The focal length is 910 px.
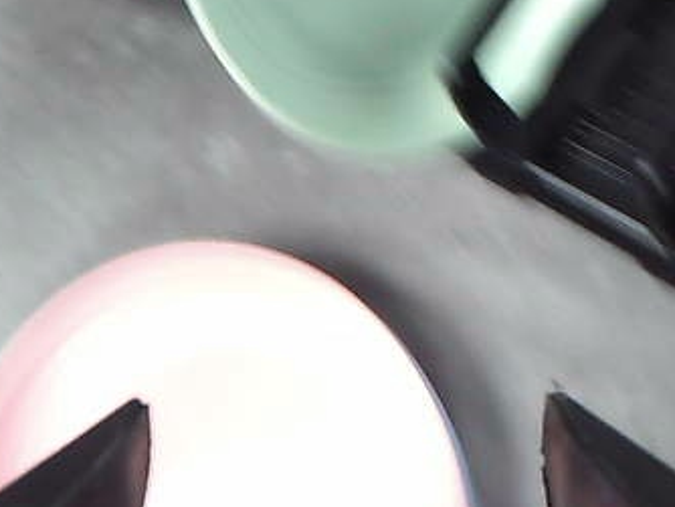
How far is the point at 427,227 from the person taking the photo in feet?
1.23

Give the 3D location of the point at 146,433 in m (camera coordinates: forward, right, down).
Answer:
(0.124, -0.026, 0.024)

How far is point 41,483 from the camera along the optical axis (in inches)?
3.82

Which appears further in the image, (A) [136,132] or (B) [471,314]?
(A) [136,132]

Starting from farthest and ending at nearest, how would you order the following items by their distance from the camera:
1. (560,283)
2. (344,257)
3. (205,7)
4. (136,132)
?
1. (136,132)
2. (344,257)
3. (560,283)
4. (205,7)

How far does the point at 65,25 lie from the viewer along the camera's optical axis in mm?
471

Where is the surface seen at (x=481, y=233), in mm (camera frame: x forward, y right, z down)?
(368, 58, -8)

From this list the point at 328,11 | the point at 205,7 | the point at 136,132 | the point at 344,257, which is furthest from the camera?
the point at 136,132

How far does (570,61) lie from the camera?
34.4 cm

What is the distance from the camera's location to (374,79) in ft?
1.10

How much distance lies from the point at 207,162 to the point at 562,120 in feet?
0.54

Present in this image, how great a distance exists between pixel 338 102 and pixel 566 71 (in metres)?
0.09

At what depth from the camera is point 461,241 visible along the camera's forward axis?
1.212 feet

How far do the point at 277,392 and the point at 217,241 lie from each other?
7.6 centimetres

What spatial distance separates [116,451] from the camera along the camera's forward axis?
0.348 ft

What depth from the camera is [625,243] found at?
1.100ft

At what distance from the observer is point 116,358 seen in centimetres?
40.0

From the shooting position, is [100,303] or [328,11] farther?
[100,303]

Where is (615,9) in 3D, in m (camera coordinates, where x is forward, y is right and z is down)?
(0.346, 0.107, -0.094)

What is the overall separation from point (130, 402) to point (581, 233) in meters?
0.26

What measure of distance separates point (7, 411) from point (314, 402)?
13.3cm

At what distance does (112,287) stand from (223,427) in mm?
79

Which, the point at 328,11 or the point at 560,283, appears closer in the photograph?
the point at 328,11
